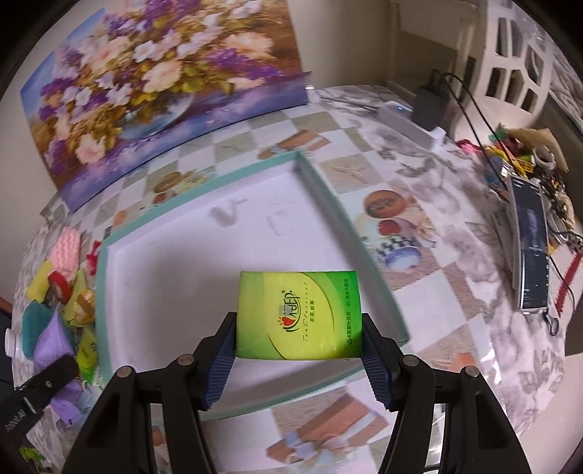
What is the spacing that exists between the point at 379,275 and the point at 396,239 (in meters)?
0.066

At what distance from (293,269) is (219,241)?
88 millimetres

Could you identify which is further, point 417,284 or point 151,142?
point 151,142

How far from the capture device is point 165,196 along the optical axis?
278mm

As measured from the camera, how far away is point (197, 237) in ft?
0.772

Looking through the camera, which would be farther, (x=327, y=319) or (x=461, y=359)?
(x=461, y=359)

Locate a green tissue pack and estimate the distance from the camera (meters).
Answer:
(299, 314), 0.104 meters

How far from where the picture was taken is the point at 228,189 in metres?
0.252

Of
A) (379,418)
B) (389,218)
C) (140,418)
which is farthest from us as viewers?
(389,218)

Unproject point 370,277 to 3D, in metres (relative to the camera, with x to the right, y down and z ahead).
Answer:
(0.064, 0.018, 0.185)

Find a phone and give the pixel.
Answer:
[532, 248]

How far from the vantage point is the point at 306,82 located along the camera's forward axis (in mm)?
320

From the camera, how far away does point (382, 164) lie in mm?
262

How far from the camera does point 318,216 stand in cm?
23.1

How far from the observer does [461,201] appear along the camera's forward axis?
227 millimetres

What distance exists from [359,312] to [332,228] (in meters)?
0.130

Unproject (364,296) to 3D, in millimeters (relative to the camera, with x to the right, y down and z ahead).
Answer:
(60, 35, 188)

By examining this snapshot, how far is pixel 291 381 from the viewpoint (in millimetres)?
164

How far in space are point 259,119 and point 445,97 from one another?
1.008ft
